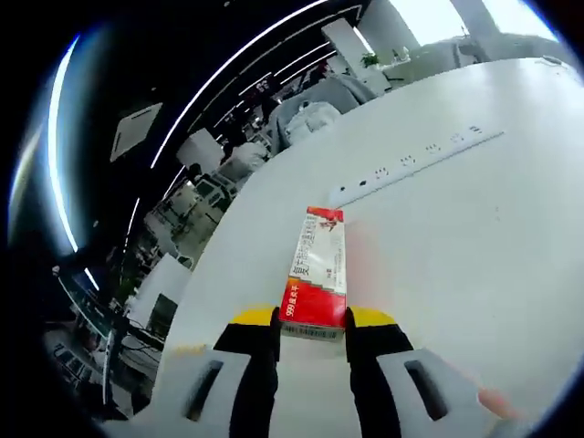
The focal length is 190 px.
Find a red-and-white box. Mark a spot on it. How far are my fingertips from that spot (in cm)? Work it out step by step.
Where the fingertips would meet: pixel (328, 301), depth ≈ 12.8 cm
Red-and-white box: pixel (313, 309), depth ≈ 10.8 cm
Forward = object depth − fingertip depth = 10.8 − 12.8 = -2.0 cm
Right of the fingertips ≈ -1.1 cm
Down from the fingertips ≈ -0.3 cm
Distance = √(forward² + right² + down²) = √((-2.0)² + (-1.1)² + (-0.3)²) = 2.3 cm
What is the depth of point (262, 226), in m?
0.366
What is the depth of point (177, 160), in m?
3.803
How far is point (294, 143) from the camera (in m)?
0.799
